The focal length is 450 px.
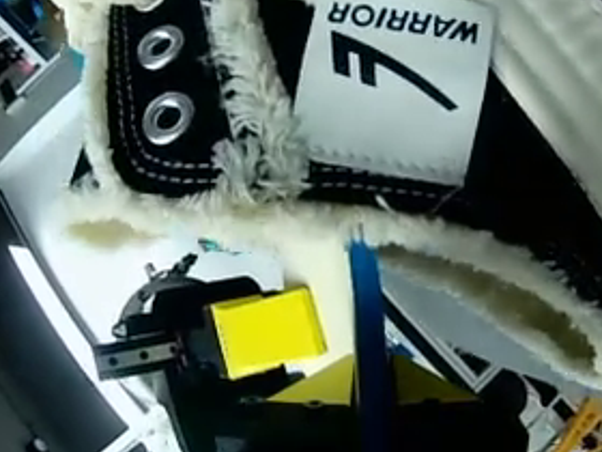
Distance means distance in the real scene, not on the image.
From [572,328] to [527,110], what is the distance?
6.2cm

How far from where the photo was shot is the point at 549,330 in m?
0.11

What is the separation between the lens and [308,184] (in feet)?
0.27

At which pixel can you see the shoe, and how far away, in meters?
(508, 130), 0.076 meters

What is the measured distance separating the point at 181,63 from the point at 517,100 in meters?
0.07

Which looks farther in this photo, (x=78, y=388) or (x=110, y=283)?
(x=110, y=283)

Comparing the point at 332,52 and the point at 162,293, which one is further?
the point at 162,293

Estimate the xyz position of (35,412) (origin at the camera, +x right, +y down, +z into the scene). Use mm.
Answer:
(-1640, 1150, 2245)

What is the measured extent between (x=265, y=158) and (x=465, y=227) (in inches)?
1.51

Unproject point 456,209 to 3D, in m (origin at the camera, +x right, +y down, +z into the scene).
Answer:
(0.028, -0.003, 0.078)

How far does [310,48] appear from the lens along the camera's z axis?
82 mm

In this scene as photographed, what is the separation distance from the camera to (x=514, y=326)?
118 millimetres

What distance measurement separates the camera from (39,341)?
245.1 cm

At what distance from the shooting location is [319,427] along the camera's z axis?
77mm

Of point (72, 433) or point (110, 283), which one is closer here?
point (72, 433)

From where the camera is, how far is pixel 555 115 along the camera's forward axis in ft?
0.24

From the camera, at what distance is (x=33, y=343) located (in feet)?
7.95

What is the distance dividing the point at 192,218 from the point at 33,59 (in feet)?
10.59
